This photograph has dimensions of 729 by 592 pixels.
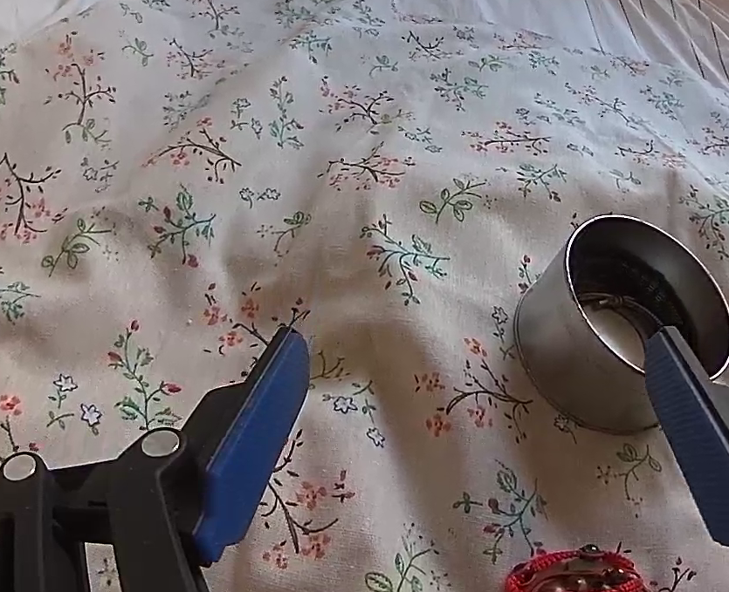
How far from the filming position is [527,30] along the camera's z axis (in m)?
0.493

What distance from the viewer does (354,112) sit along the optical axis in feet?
1.195

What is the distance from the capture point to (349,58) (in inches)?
15.72

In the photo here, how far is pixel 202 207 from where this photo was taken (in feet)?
0.889

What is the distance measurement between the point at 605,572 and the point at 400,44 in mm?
418

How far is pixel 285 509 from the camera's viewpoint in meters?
0.182

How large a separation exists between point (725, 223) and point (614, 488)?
20.2 cm

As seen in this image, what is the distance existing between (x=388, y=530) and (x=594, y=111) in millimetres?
366

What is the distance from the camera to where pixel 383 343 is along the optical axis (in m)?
0.230

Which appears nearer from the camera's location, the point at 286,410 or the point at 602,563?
the point at 286,410

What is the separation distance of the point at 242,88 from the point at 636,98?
0.355m

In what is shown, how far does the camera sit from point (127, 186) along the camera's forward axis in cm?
25.8

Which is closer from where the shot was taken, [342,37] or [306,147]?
[306,147]

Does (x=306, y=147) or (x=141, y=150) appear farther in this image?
(x=306, y=147)

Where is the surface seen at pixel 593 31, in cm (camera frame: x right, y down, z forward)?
(25.5, -29.8, 51.8)

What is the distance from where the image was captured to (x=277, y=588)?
163mm

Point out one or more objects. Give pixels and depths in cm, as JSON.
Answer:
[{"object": "flower-printed sheet", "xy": [215, 186], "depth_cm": 28.0}]

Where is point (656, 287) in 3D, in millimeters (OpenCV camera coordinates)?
(156, 0, 262)
